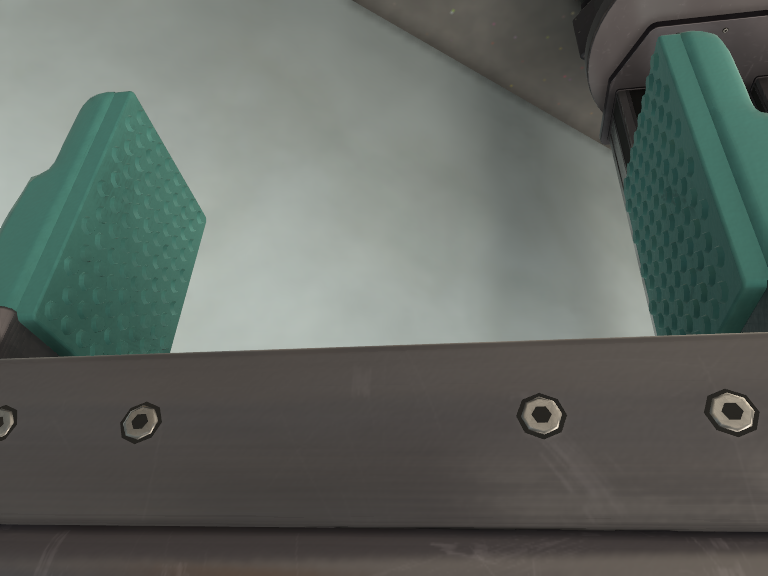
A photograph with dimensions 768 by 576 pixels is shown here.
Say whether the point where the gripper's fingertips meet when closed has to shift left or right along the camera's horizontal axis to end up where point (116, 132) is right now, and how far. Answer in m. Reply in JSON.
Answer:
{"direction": "left", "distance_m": 0.050}

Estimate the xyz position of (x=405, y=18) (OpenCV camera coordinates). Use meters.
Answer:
(0.046, -0.580, 1.348)

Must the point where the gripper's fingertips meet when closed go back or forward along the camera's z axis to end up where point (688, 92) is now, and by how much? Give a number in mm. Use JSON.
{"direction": "back", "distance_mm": 32}

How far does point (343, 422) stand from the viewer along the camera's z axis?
0.215ft

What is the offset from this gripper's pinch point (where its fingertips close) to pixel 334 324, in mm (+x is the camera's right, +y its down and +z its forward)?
(-72, 81, 757)

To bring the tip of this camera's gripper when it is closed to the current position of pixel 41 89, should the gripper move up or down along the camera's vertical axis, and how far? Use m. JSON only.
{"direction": "up", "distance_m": 0.230}

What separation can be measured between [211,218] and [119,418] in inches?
32.54

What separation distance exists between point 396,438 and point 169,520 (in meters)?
0.024

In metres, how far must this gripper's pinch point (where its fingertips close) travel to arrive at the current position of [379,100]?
1.120

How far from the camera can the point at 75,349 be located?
9.9 centimetres

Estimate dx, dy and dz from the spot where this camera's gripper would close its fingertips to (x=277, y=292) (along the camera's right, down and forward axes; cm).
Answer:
(-14.8, 3.6, 73.2)

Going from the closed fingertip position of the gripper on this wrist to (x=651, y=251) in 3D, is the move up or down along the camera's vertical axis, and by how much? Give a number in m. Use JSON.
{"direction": "down", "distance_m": 0.023}

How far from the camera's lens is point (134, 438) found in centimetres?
6.8

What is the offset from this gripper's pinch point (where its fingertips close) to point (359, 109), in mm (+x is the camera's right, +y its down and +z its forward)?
(-47, -299, 1025)

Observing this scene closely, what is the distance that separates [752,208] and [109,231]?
100mm

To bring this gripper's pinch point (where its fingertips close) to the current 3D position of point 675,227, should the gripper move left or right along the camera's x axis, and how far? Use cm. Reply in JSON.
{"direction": "right", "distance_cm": 4.4}

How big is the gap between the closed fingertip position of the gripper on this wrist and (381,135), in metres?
1.052

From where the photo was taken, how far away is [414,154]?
1174 millimetres

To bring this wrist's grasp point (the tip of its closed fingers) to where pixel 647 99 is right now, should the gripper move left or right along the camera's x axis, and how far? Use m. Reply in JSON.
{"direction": "right", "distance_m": 0.045}

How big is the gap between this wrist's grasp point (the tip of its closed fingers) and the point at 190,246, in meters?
0.051
